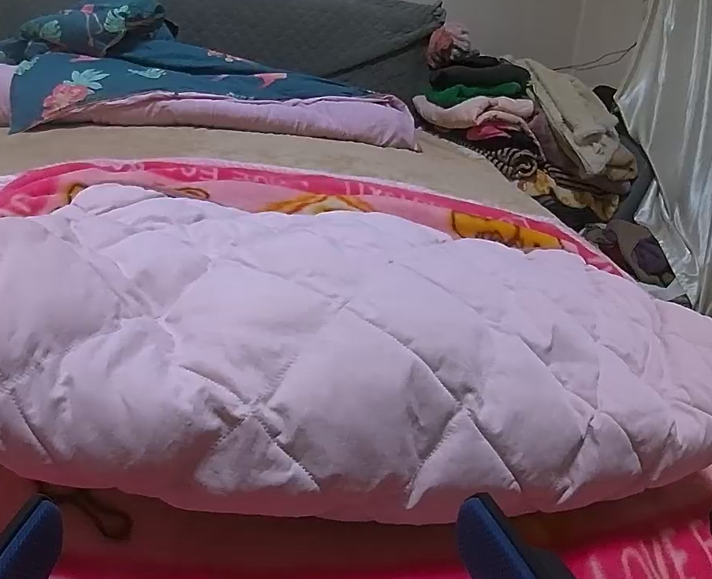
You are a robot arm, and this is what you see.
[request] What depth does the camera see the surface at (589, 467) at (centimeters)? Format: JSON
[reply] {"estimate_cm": 22.8}
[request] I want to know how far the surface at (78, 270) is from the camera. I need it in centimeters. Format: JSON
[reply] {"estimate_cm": 19.4}
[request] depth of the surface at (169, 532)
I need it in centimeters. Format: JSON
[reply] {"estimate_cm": 20.3}
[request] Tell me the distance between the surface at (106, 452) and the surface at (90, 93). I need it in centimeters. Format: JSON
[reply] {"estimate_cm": 128.9}
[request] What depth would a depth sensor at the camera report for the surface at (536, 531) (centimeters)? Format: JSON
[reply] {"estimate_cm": 25.6}
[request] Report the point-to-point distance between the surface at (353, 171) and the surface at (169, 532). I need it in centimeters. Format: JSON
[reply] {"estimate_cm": 91.9}
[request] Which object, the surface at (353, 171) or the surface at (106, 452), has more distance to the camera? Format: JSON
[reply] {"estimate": "surface at (353, 171)"}
